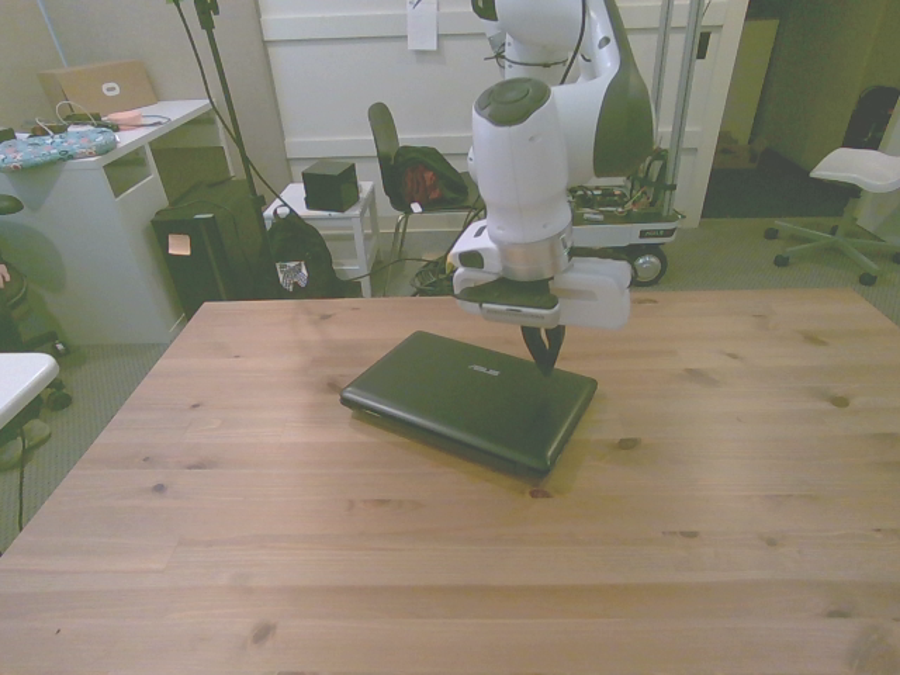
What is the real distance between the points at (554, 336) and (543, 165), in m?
0.221
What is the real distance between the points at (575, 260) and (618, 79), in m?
0.177
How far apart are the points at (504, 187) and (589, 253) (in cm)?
11.9
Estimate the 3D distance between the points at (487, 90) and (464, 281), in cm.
20.8
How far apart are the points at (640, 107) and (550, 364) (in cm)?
30.0
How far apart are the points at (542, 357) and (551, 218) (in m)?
0.206
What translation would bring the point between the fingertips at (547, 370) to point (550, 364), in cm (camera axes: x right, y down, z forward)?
-0.1, -0.8, -2.5
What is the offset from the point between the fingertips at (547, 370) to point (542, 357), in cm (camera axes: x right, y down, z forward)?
-1.1, -1.7, -2.5
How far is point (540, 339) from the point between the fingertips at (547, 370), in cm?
5.8
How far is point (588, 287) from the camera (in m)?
0.564
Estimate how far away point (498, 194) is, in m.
0.504
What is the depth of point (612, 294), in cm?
55.7
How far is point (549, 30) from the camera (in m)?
0.650
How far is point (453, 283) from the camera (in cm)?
63.0
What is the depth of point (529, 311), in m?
0.618
